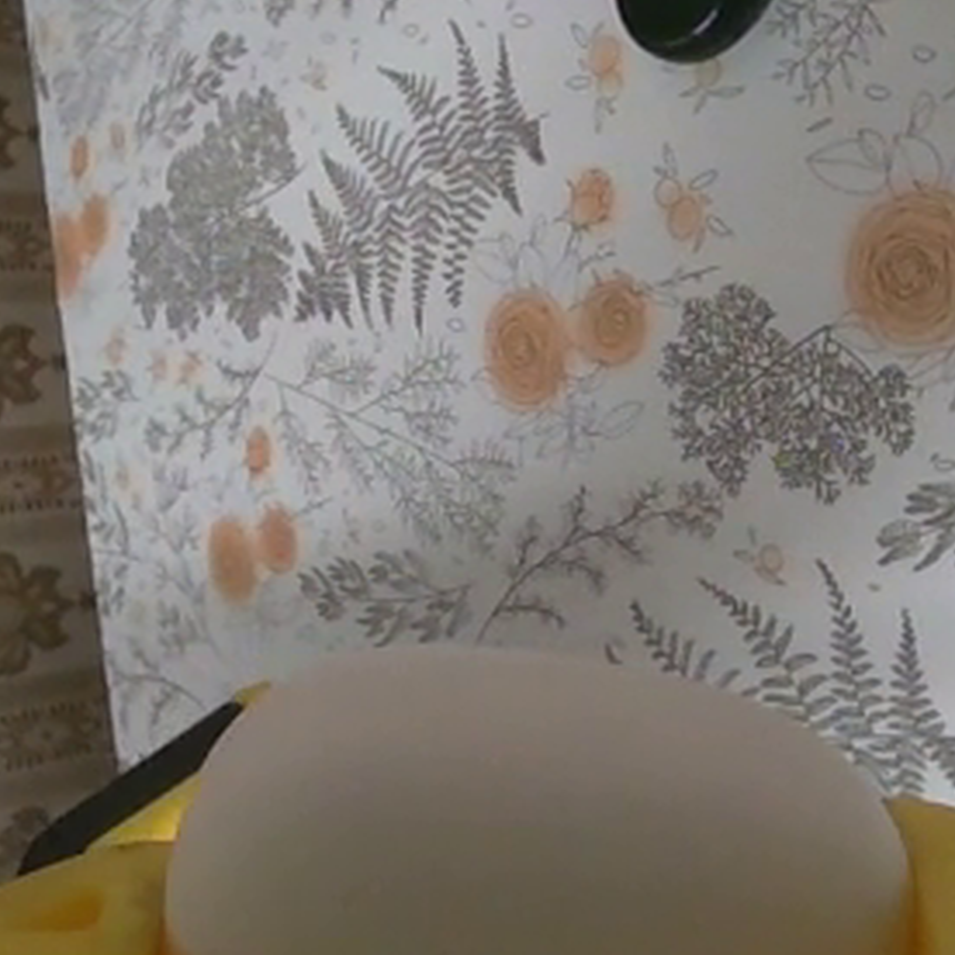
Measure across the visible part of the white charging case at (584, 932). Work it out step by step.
Real span ≈ 4.2 cm
Endpoints: (167, 932), (904, 932)
Span in pixels = 904 - 167 = 737 px
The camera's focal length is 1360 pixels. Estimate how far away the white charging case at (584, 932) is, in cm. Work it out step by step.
Distance = focal length · real span / span in pixels = 1360 · 4.2 / 737 = 7.8 cm
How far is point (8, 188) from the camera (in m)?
0.803
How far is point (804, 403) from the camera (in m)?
0.372
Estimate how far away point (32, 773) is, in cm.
74.8
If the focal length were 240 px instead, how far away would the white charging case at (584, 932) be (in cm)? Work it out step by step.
Distance = focal length · real span / span in pixels = 240 · 4.2 / 737 = 1.4 cm
